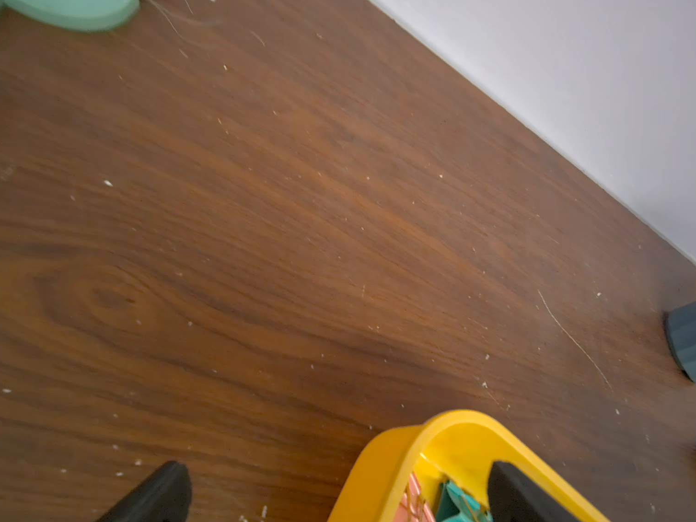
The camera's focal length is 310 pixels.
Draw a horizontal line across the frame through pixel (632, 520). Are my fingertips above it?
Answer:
Yes
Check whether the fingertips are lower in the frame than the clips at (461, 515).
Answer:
No
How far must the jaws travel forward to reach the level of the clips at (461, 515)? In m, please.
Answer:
0.058 metres
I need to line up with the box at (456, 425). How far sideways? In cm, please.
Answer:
Right by 6.7 centimetres
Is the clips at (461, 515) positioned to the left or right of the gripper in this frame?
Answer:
Right
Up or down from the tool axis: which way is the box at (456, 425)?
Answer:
Down
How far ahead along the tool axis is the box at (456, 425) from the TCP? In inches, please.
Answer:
2.3 inches
